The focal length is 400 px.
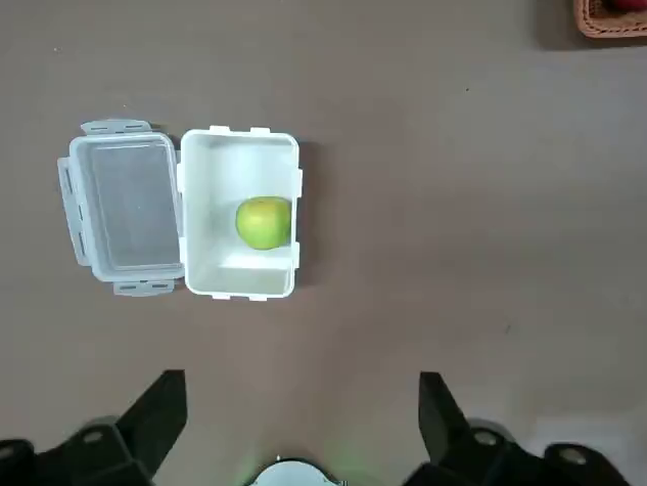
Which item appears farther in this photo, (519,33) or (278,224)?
(519,33)

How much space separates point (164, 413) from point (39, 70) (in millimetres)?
656

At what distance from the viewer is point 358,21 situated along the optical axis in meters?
0.566

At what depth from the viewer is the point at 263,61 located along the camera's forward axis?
0.577 metres

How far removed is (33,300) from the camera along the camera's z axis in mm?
653

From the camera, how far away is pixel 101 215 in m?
0.624

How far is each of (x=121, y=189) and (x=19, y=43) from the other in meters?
0.238

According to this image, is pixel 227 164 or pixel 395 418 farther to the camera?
pixel 395 418

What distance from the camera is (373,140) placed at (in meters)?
0.602

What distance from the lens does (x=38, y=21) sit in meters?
0.564

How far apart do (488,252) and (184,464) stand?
2.171ft

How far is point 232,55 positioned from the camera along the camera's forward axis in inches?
22.63

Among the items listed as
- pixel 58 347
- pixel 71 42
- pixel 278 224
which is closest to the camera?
pixel 278 224

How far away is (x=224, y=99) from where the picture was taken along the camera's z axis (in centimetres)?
58.8

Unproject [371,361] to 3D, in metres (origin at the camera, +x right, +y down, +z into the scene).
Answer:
(0.083, 0.205, 0.681)

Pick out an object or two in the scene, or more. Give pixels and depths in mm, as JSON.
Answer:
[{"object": "translucent lid", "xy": [124, 205], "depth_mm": 622}, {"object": "small round yellow-green apple", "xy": [265, 222], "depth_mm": 520}, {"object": "opaque white rectangular plastic tub", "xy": [234, 168], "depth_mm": 609}]

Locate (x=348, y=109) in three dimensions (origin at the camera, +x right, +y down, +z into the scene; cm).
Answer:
(3.7, -19.7, 59.2)

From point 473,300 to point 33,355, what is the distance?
2.479 ft
